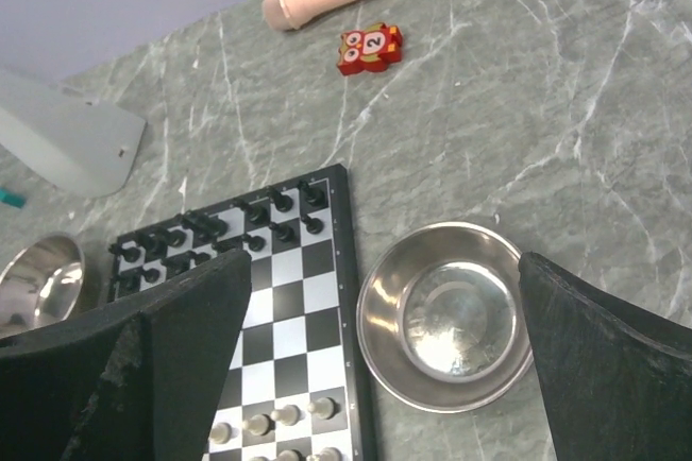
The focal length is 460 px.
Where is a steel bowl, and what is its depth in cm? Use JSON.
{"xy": [445, 348], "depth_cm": 36.3}
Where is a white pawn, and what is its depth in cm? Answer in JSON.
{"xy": [286, 415], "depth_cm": 35.8}
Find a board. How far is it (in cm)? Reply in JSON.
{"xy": [296, 365], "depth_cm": 38.2}
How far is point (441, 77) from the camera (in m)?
0.475
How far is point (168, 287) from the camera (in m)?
0.108
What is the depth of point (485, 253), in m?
0.365
